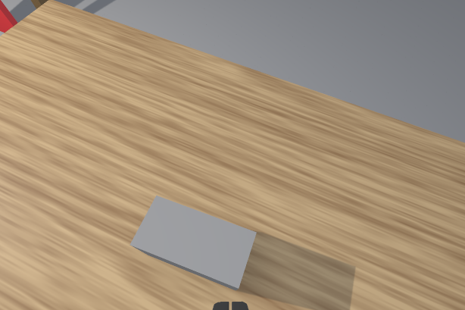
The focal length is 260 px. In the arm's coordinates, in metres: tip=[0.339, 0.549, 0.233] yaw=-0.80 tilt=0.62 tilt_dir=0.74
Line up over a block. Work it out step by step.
Block: pixel (195, 242)
Going straight down, the gripper lands at: (226, 301)
Error right in the picture ≈ -0.028 m
Error up in the picture ≈ 0.046 m
Picture right, in the arm's axes = (cos(yaw), sin(yaw)) = (cos(-0.80), sin(-0.80)) = (0.697, -0.717)
Picture up, in the arm's axes = (-sin(yaw), cos(yaw)) = (0.717, 0.697)
Move = error right × picture right + error up × picture up = -0.028 × (0.697, -0.717) + 0.046 × (0.717, 0.697) = (0.013, 0.052) m
Target = tip + move = (0.339, 0.549) + (0.013, 0.052) = (0.352, 0.601) m
Distance to move = √(0.013² + 0.052²) = 0.054 m
Already lined up (within 0.02 m)? 0.054 ≥ 0.02, so no
